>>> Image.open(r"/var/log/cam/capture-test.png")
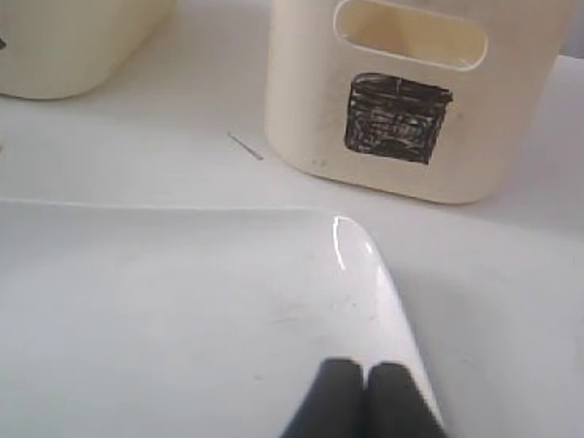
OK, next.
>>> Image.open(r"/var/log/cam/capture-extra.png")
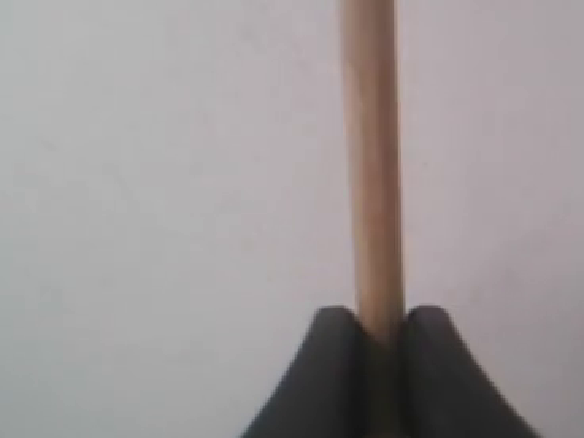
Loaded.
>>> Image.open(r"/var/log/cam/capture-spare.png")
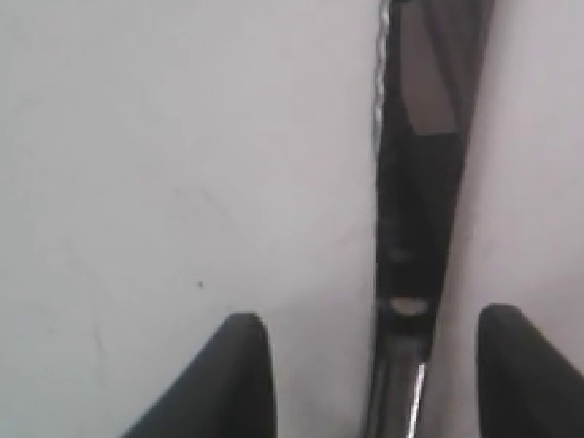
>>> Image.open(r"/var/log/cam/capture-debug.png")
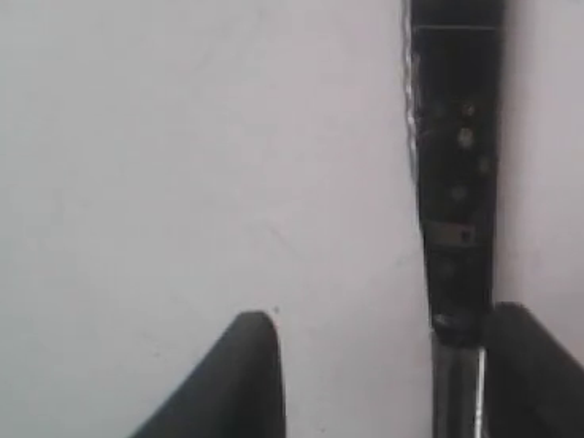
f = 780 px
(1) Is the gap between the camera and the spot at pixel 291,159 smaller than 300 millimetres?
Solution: yes
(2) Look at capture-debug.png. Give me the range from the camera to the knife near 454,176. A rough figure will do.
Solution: 136 millimetres
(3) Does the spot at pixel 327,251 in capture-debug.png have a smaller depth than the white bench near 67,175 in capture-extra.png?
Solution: yes
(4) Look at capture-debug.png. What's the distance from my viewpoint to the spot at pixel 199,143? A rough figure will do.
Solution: 146 millimetres
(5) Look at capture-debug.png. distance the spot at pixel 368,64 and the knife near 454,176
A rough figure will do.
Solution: 25 millimetres
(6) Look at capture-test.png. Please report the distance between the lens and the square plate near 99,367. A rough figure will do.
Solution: 336 millimetres
